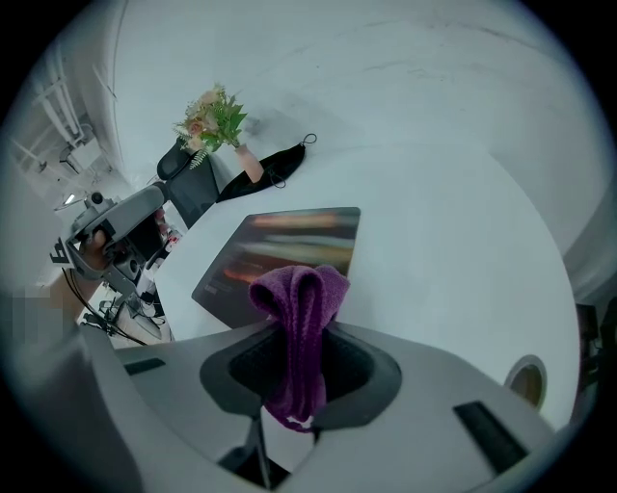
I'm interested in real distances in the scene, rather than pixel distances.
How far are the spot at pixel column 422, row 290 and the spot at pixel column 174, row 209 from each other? Roughly 167.4cm.
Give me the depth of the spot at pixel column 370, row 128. It's roughly 30.9cm from the lens.
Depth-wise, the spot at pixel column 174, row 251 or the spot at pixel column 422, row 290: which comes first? The spot at pixel column 422, row 290 is closest.
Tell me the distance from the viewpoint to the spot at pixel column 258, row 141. Somewhere near 46.9cm.
